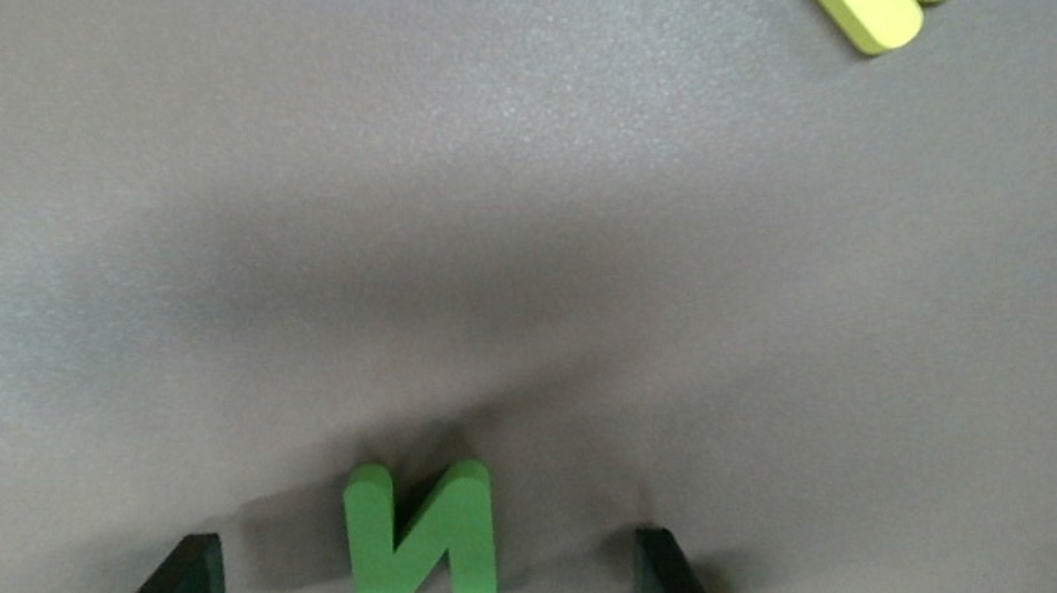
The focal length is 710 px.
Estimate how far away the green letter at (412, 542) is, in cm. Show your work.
True span ≈ 2.9 cm
Edge pixels: (350, 545), (494, 540)
Apparent span = √((494 − 350)² + (545 − 540)²) = 144 px
Distance = focal length × true span / apparent span = 710 × 2.9 / 144 = 14.3 cm
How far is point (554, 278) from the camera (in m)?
0.139
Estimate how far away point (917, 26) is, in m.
0.121
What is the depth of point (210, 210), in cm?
14.1
